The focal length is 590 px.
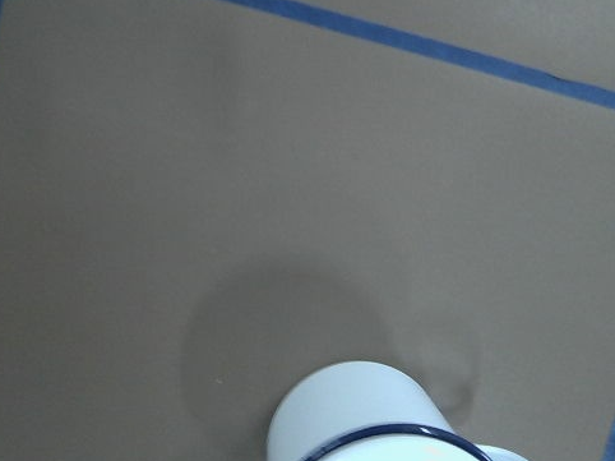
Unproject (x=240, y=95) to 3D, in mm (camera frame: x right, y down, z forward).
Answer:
(-35, -72, 312)

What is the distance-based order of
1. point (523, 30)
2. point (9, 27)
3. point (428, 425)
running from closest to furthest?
point (428, 425) < point (9, 27) < point (523, 30)

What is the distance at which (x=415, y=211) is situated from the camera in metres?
0.328

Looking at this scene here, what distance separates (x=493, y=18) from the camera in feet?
1.045

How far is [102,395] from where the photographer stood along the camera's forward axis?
325mm

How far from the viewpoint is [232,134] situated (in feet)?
1.031

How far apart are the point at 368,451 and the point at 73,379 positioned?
0.574 ft

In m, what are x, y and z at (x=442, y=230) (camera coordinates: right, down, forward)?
(0.075, 0.000, 0.330)

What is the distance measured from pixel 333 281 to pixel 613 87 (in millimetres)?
190

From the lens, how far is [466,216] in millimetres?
330

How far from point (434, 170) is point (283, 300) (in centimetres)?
10.9

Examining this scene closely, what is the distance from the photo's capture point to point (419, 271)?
0.332 meters

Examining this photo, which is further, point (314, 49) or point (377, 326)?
point (377, 326)

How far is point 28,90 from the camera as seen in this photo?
11.92 inches

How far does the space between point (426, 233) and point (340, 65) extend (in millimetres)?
103

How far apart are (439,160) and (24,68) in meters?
0.223

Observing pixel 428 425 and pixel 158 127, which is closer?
pixel 428 425

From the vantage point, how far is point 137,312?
1.053ft

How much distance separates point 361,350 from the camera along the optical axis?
0.334 metres

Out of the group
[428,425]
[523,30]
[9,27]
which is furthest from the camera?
[523,30]

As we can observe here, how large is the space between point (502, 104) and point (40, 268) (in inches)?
10.38

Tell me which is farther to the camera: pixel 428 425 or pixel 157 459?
pixel 157 459

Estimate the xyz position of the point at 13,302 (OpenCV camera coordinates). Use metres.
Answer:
(-0.155, 0.038, 0.315)
